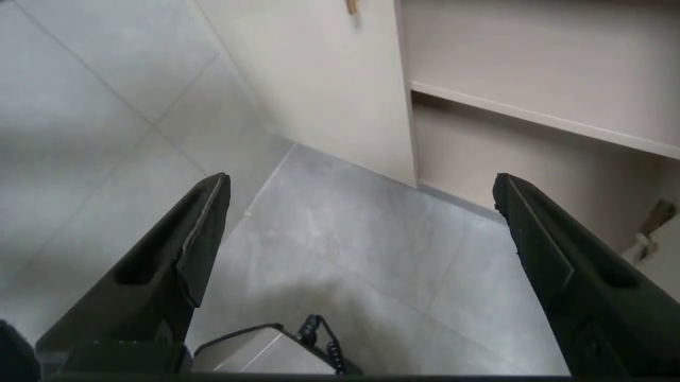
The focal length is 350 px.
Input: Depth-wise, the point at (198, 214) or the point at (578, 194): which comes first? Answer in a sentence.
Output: Of the point at (198, 214) and the point at (578, 194), the one in front from the camera's view is the point at (198, 214).
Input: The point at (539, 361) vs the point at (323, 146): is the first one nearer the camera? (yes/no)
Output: yes
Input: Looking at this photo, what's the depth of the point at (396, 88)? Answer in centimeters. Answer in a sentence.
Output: Seen from the camera, the point at (396, 88) lies at a depth of 51.4 cm.
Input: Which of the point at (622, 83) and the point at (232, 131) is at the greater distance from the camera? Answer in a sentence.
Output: For the point at (622, 83) versus the point at (232, 131), the deeper object is the point at (232, 131).
